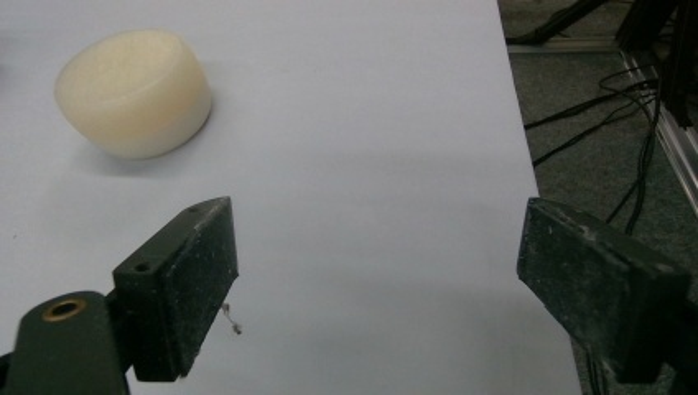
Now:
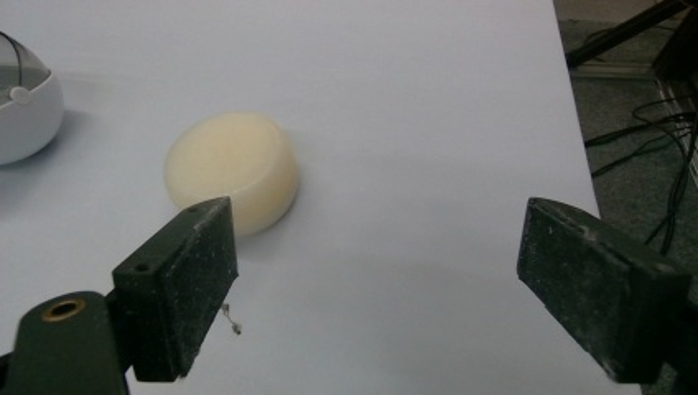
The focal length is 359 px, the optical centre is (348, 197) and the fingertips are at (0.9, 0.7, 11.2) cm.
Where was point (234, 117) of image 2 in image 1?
[135, 32]
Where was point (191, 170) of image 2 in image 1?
[84, 79]
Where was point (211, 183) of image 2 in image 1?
[102, 91]
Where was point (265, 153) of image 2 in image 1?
[163, 61]
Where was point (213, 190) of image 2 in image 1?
[106, 99]
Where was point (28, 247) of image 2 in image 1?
out of view
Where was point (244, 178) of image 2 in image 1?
[137, 83]
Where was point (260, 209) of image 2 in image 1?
[158, 119]
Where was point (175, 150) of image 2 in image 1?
[70, 67]
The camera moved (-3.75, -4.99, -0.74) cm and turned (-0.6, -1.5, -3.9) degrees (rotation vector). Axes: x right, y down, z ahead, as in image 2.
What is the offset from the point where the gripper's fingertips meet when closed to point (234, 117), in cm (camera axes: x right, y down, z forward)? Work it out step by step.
Match in image 1: (135, 32)
Lens distortion: small
Corrected for the turn = (135, 32) rotated by (0.6, 1.5, 3.9) degrees = (158, 16)
Parallax in y = 16 - 117 = -101 px
Pixels from centre = 16 - 197 = -181 px
Depth = (focal length * move down - pixels from centre * move ahead) / parallax = (359 * (-4.99) - (-181) * (-0.74)) / (-101) = (-1791.41 - 133.94) / (-101) = -1925.35 / (-101) = 19.1 cm
Right of the camera = (x - centre x) * depth / focal length = (234 - 348) * 19.1 / 359 = -6.1 cm
Down from the camera = (y - centre y) * depth / focal length = (117 - 197) * 19.1 / 359 = -4.3 cm
Offset = (right, down, depth) - fingertips = (-6.1, -4.3, 19.1) - (0.9, 0.7, 11.2) = (-7.0, -5.0, 7.9) cm
Between the fingers? no
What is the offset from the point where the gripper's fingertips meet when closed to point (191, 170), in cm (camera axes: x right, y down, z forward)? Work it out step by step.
Match in image 1: (84, 79)
Lens distortion: small
Corrected for the turn = (84, 79) rotated by (0.6, 1.5, 3.9) degrees = (106, 60)
Parallax in y = 60 - 170 = -110 px
Pixels from centre = 60 - 197 = -137 px
Depth = (focal length * move down - pixels from centre * move ahead) / parallax = (359 * (-4.99) - (-137) * (-0.74)) / (-110) = (-1791.41 - 101.38) / (-110) = -1892.79 / (-110) = 17.2 cm
Right of the camera = (x - centre x) * depth / focal length = (191 - 348) * 17.2 / 359 = -7.5 cm
Down from the camera = (y - centre y) * depth / focal length = (170 - 197) * 17.2 / 359 = -1.3 cm
Offset = (right, down, depth) - fingertips = (-7.5, -1.3, 17.2) - (0.9, 0.7, 11.2) = (-8.4, -2.0, 6.0) cm
Between the fingers? no
